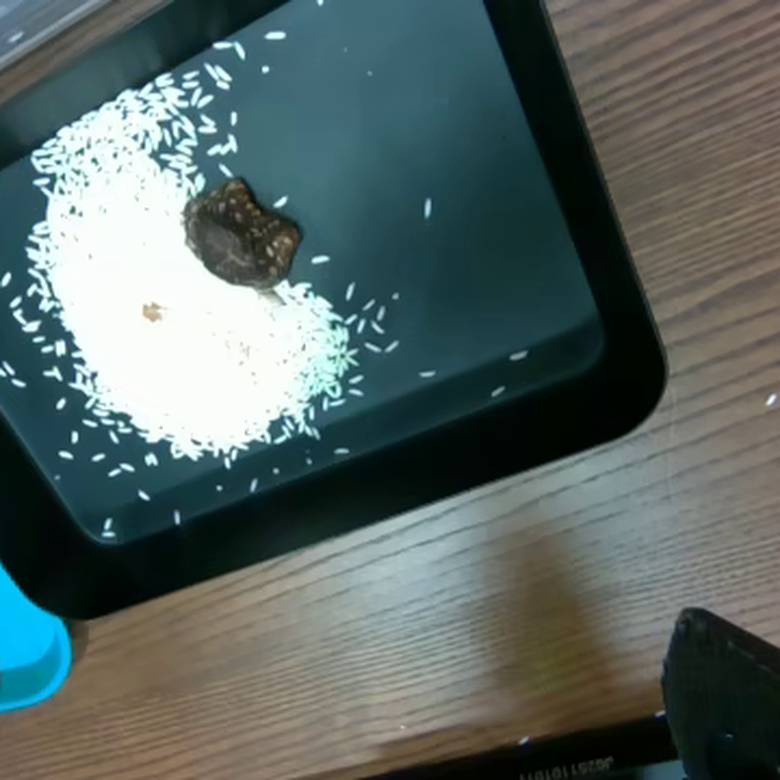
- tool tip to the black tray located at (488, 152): 0.201 m
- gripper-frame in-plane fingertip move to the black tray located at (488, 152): right 0.056 m, then up 0.044 m
